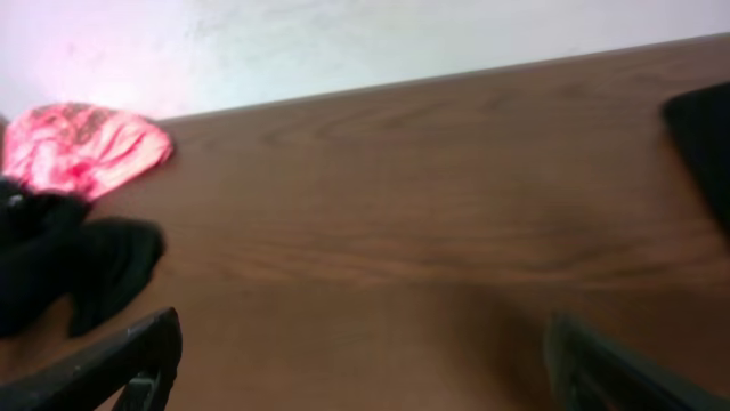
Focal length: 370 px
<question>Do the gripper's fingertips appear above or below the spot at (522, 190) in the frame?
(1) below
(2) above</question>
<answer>(1) below</answer>
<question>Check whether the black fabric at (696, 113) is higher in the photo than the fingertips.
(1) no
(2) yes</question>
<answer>(2) yes</answer>
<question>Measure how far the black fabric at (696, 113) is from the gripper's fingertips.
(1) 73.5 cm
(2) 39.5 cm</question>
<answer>(2) 39.5 cm</answer>
